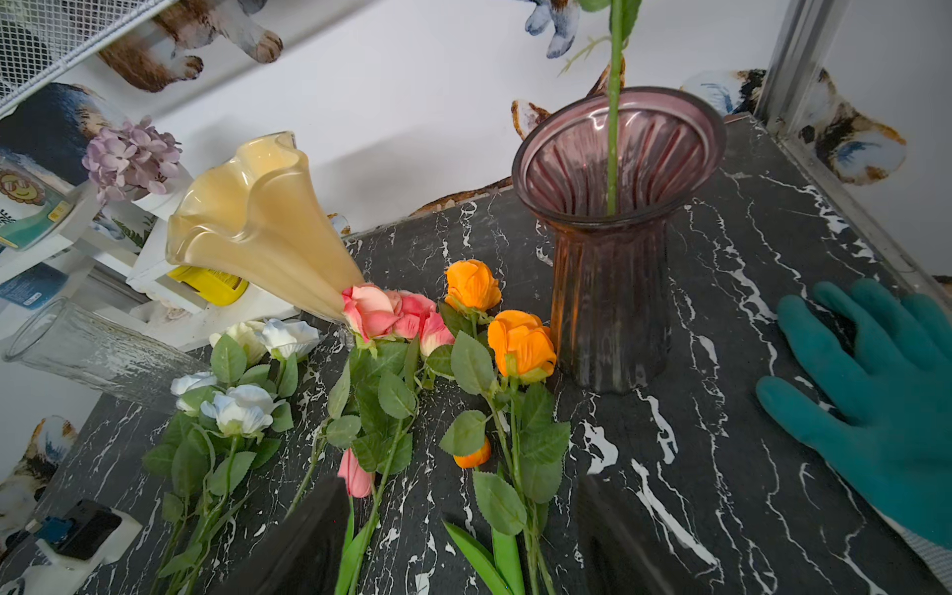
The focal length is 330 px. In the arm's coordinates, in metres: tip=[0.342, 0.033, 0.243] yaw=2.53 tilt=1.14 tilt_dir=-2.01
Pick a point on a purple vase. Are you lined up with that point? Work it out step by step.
Purple vase: at (607, 289)
Spot straight below the gripper: (568, 546)
Offset right in the picture: about 0.061 m
Offset up in the picture: about 0.116 m
Picture right, in the arm's axes = (cos(yaw), sin(yaw)) = (cos(2.53), sin(2.53)) = (-0.819, 0.574)
Picture up, in the arm's axes = (-sin(yaw), cos(yaw)) = (-0.574, -0.819)
Move = offset right * picture right + offset up * picture up = 0.061 * (-0.819, 0.574) + 0.116 * (-0.574, -0.819) = (-0.117, -0.060) m
Goal = tip + move = (0.342, 0.033) + (-0.117, -0.060) = (0.225, -0.027) m
Length of the move = sqrt((-0.117)^2 + (-0.060)^2) = 0.131 m
Lined up (within 0.02 m)? 0.131 >= 0.02, so no
